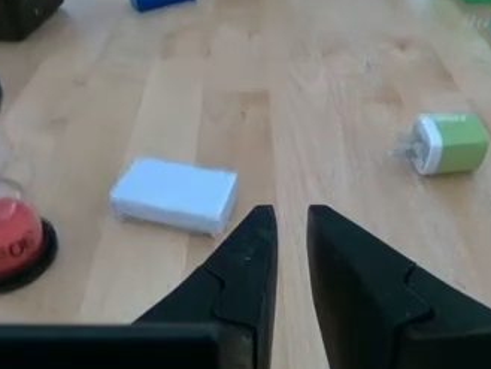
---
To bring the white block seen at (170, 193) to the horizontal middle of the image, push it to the right.
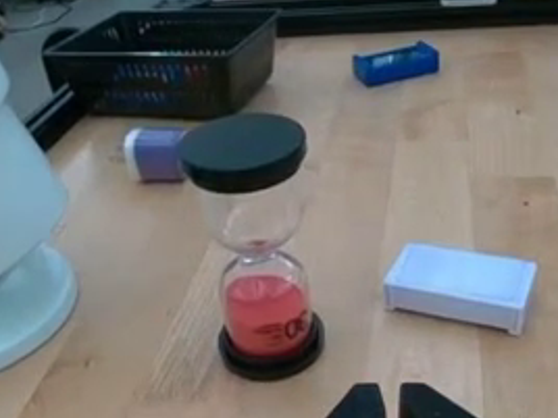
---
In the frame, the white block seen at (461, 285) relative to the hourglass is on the right.
